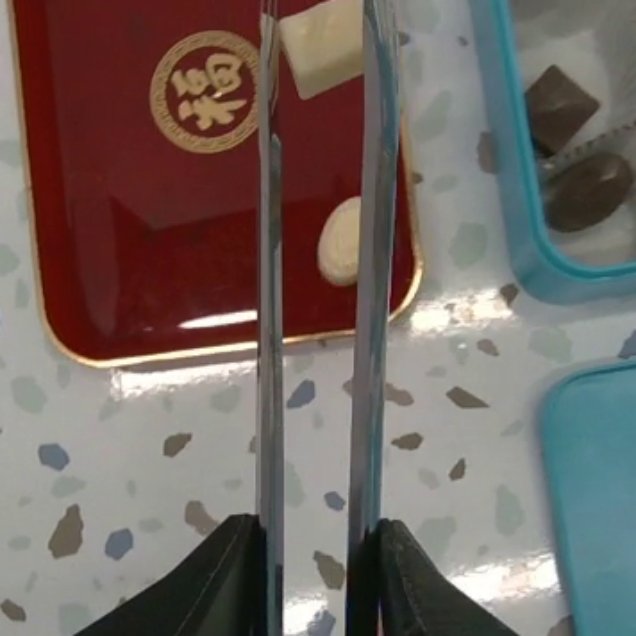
The width across the round gold emblem works out to 48 millimetres.
The estimated depth of the red tray from the camera is 317 millimetres.
Measured from the camera, the round gold emblem is 314 millimetres away.
